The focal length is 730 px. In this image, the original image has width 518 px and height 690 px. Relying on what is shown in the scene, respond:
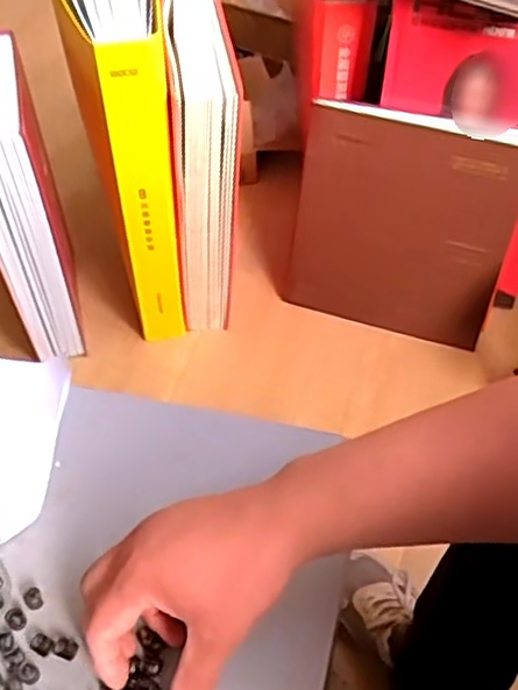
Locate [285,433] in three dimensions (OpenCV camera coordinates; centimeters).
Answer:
(2.1, 7.0, 56.6)

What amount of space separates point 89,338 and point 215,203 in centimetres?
31.5

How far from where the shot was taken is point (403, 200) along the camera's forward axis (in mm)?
1160

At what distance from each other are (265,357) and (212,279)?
0.588 feet

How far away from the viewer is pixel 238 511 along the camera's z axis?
0.390 m

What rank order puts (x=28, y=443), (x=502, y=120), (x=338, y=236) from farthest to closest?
(x=338, y=236), (x=502, y=120), (x=28, y=443)

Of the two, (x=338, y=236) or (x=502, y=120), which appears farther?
(x=338, y=236)

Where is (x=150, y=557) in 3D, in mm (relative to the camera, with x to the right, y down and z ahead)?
(-60, 117, 393)

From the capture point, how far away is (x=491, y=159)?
3.516ft

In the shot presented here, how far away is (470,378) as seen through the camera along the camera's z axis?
47.38 inches

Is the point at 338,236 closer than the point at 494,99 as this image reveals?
No

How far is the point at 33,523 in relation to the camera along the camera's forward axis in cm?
51.1

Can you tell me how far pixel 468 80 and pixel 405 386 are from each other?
18.77 inches

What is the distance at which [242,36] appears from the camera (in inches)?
72.43

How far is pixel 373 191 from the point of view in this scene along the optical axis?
117.9 cm

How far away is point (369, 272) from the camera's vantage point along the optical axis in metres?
1.235

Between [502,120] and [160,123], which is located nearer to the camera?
[160,123]

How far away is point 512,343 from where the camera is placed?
1.452m

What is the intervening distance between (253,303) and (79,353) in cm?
31.3

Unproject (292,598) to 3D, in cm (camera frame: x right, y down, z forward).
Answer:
(2.1, 15.9, 44.7)

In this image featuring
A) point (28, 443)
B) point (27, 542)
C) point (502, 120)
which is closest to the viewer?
point (27, 542)

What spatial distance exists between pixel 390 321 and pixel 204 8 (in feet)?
1.884

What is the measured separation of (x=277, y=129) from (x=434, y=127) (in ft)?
2.009
